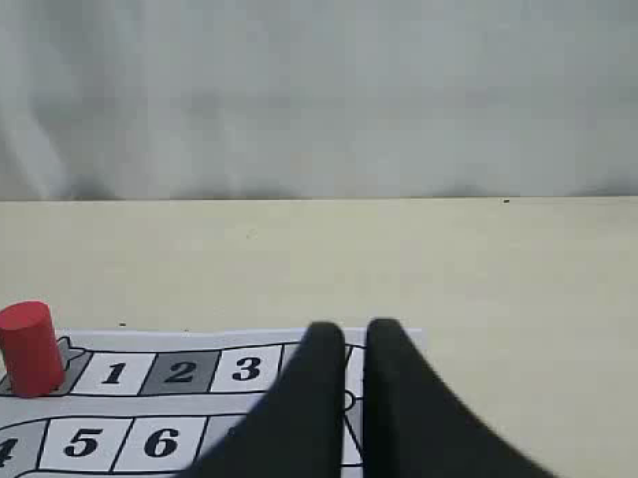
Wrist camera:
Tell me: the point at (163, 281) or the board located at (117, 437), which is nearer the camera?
the board located at (117, 437)
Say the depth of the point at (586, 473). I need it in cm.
approximately 38.3 cm
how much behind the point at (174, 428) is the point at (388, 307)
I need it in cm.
approximately 11.1 cm
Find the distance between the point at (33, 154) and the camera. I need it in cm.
approximately 73.1 cm
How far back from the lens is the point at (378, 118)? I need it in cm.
approximately 68.7 cm
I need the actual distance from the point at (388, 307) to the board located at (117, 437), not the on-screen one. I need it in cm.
approximately 22.3 cm
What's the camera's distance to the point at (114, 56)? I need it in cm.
approximately 67.0 cm
